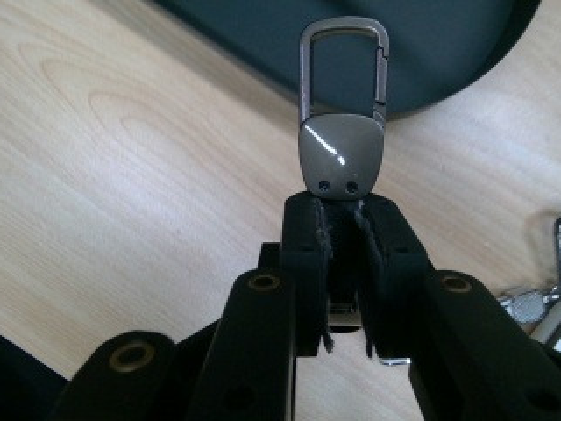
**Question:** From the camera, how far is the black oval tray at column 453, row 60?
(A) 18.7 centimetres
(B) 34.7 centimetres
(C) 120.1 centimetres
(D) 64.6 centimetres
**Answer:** A

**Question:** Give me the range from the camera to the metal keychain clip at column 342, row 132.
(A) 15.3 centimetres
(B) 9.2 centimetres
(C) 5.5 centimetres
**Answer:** B

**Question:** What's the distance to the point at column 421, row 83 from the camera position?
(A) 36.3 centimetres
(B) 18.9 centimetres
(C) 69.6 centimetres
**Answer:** B

